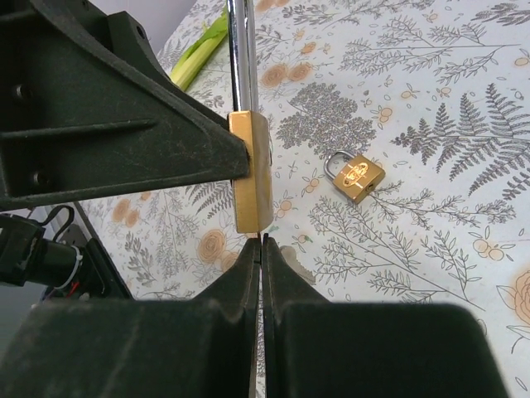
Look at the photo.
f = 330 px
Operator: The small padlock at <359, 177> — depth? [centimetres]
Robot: 28.3
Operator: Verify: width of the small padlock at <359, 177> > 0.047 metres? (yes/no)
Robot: No.
